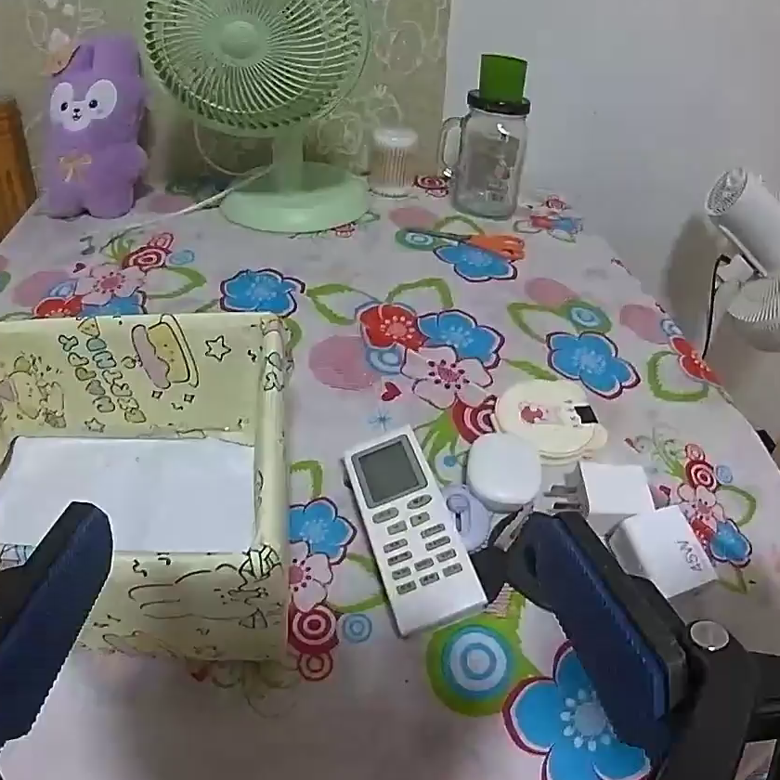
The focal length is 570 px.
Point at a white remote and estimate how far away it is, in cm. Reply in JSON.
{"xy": [430, 580], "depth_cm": 25.4}
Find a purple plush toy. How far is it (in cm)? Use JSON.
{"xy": [94, 157], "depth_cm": 58.9}
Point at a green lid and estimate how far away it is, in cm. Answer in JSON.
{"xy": [501, 73], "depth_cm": 53.3}
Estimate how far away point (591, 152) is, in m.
0.723
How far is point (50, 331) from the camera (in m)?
0.300
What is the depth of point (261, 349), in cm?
28.2
